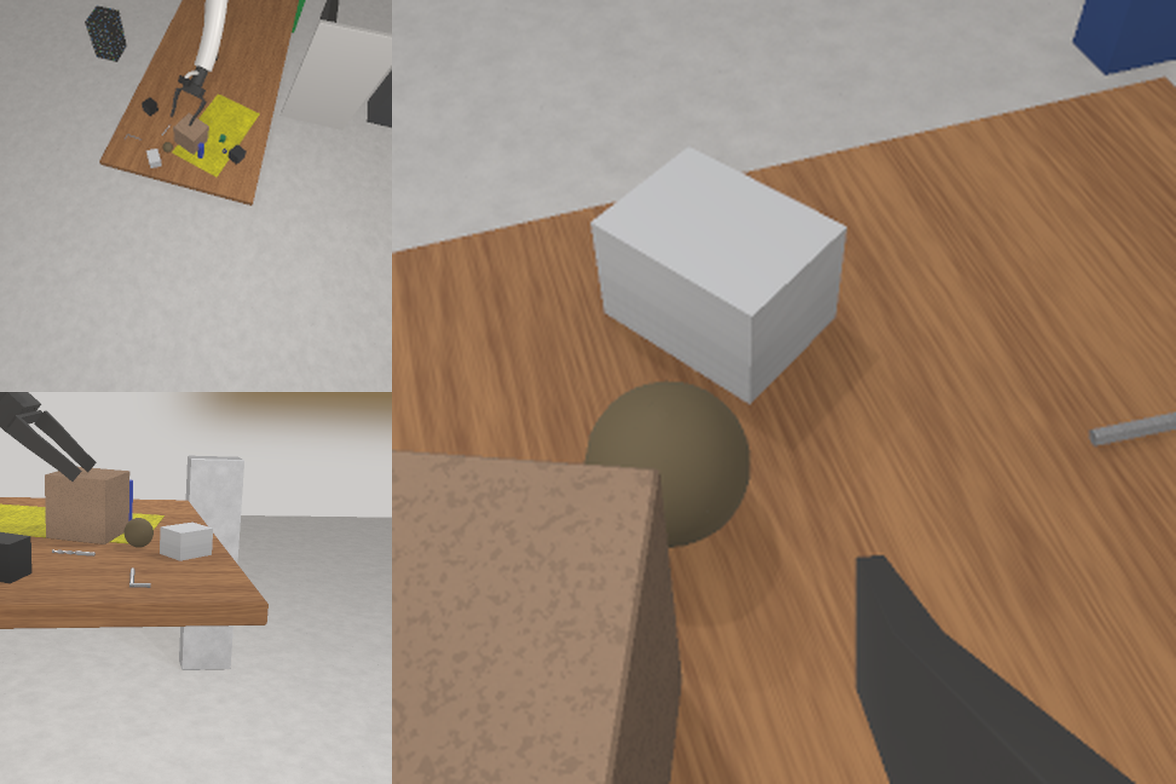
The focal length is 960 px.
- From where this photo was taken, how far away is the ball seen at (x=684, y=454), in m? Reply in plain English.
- Estimated at 0.227 metres.
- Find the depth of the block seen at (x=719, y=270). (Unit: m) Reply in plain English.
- About 0.268 metres from the camera.
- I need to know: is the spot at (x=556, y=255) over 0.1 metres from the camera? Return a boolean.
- true
